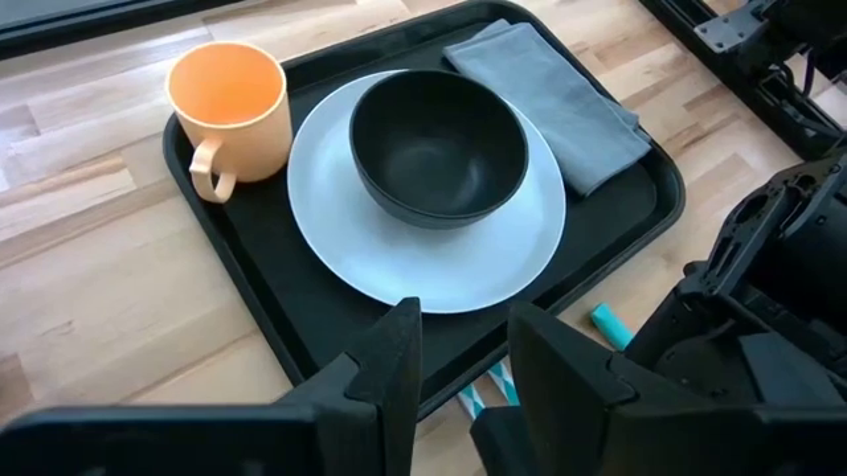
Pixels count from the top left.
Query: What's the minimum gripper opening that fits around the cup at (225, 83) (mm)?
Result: Just about 77 millimeters.
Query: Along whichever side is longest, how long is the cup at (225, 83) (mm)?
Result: I'd put the cup at (225, 83) at 111 millimeters.
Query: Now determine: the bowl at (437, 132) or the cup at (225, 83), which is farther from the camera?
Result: The farther one is the bowl.
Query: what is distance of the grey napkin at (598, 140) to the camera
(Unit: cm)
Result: I'd estimate 46.8 centimeters.
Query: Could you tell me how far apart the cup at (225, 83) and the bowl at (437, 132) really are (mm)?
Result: Best guess: 193 millimeters.
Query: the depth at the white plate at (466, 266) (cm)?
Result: It's about 39.0 centimeters away.
